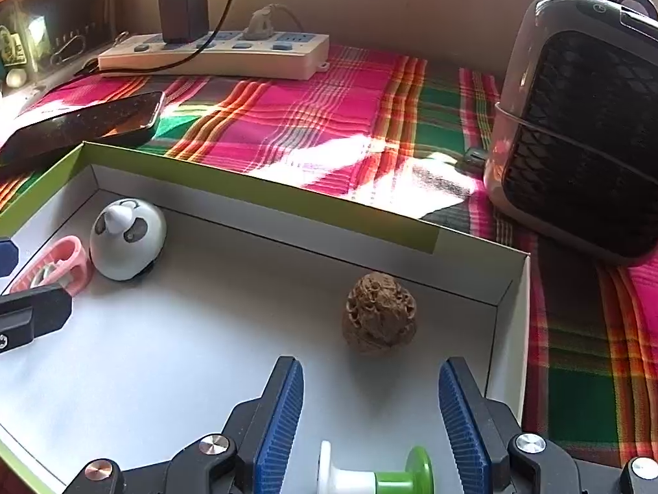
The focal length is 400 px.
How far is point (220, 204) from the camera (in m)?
0.178
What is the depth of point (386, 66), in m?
0.366
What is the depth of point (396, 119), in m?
0.287
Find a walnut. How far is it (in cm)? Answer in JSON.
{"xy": [378, 319], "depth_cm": 13.2}
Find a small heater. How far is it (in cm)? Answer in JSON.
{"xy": [613, 111], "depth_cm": 14.4}
